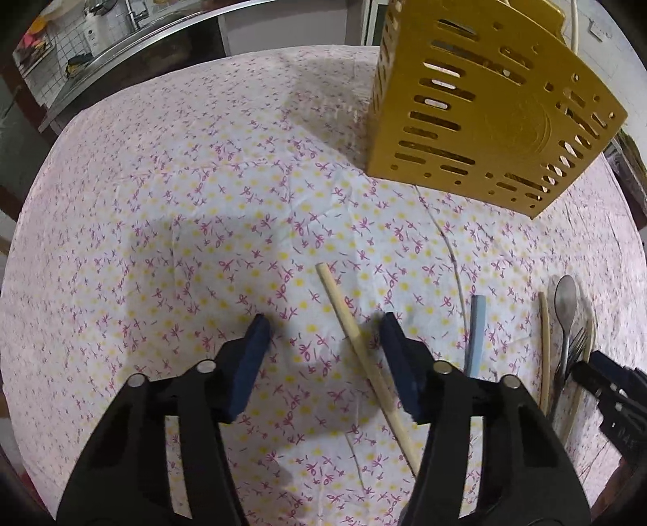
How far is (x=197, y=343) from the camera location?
0.372 feet

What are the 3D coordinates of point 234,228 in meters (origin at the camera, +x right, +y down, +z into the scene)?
(-0.050, -0.017, 0.135)

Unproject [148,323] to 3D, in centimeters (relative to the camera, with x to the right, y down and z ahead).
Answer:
(-10.0, 3.7, 11.4)

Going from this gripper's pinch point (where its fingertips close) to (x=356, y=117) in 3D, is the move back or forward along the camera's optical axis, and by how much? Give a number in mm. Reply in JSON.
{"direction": "forward", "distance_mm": 41}

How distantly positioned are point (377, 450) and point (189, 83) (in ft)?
1.166

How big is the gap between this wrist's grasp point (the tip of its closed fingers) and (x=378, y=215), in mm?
69

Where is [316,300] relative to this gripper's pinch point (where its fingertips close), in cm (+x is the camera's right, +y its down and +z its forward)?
(-0.3, -1.4, -0.7)

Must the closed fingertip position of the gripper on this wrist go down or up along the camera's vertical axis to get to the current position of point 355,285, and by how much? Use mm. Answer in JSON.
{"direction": "up", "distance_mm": 21}

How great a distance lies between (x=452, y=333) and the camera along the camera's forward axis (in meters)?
0.119

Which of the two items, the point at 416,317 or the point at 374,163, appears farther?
the point at 374,163

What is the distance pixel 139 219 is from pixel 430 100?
190 millimetres

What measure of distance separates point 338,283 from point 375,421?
0.074m

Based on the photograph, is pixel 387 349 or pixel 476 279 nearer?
pixel 387 349

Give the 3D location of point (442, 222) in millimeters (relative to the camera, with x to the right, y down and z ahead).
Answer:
(74, -22, 142)

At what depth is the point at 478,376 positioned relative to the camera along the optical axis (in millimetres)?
110

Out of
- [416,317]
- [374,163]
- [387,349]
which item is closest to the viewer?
[387,349]

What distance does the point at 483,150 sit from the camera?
0.366ft

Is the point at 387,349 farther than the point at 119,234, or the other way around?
the point at 119,234

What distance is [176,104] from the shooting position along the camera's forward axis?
7.23 inches

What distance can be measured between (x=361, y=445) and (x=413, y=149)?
16.1cm

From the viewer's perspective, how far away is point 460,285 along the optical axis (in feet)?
0.420

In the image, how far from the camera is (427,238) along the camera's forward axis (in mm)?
138

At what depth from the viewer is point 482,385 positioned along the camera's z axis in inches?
2.67

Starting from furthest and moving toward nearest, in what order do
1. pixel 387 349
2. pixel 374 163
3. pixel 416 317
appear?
pixel 374 163
pixel 416 317
pixel 387 349

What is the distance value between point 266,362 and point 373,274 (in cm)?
7.0

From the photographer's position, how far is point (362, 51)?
0.222 metres

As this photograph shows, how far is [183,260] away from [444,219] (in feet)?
0.521
